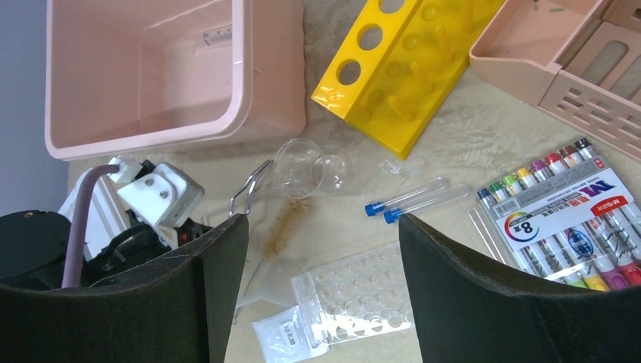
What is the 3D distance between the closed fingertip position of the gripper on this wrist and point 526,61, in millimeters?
182

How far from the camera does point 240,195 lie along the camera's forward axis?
1.411 ft

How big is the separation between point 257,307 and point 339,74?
0.30 meters

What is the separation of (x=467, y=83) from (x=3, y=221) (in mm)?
388

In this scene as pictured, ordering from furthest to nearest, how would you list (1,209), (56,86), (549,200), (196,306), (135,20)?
(1,209), (135,20), (56,86), (549,200), (196,306)

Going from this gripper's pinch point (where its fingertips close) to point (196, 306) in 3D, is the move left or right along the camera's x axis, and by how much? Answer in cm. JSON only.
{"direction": "left", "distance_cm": 3.4}

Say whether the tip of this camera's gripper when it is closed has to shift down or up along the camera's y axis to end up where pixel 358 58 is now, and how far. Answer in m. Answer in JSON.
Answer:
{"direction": "up", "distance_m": 0.119}

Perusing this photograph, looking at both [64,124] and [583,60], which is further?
[64,124]

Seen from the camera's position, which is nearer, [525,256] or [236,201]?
[525,256]

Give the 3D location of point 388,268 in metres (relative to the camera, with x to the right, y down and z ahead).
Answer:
(0.065, 0.084, 0.341)

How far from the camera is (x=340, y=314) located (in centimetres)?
36.2

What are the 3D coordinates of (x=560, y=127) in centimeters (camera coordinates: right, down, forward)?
(20.2, -5.1, 28.0)

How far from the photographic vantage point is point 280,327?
0.40 metres

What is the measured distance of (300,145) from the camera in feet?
1.29

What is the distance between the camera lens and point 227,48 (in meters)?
0.44

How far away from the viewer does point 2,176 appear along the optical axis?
57.5 centimetres

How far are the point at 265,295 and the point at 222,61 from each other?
31.4cm

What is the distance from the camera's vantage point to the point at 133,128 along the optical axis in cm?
45.2

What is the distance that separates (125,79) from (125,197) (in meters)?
0.26

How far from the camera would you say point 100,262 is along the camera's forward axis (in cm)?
27.8

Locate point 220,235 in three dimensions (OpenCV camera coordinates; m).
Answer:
(-0.037, 0.017, 0.113)

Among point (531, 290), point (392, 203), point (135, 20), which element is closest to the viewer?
point (531, 290)

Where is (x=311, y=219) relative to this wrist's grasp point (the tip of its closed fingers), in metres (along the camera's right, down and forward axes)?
(-0.017, 0.023, 0.234)

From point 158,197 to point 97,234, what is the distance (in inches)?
15.12

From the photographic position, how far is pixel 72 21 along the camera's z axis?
390mm

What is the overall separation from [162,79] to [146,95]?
3.8 cm

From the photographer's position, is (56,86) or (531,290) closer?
(531,290)
